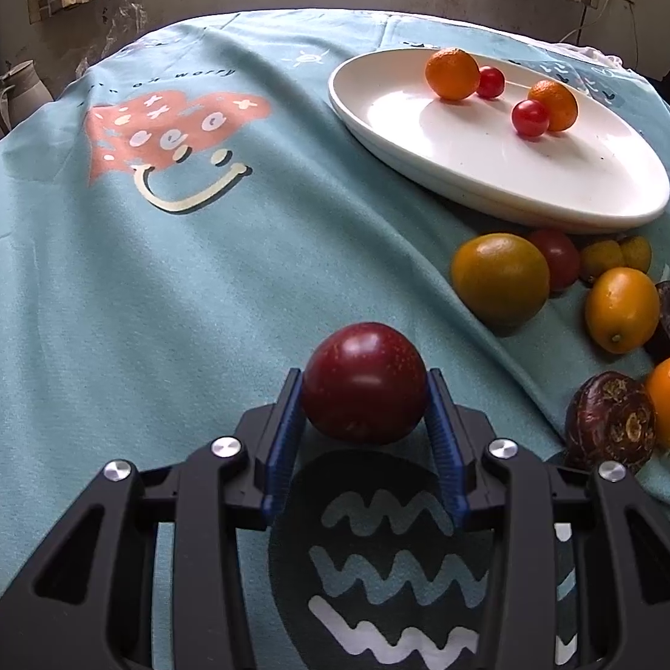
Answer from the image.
Say the teal cloth at pixel column 133, row 285 is blown leftward. Does it drift toward the edge or the middle of the image?
1) the edge
2) the middle
=> 1) the edge
Suppose the robot wants the teal cloth at pixel column 133, row 285 dead centre in its view. Should it rotate the camera left or right?
1) right
2) left
=> 2) left
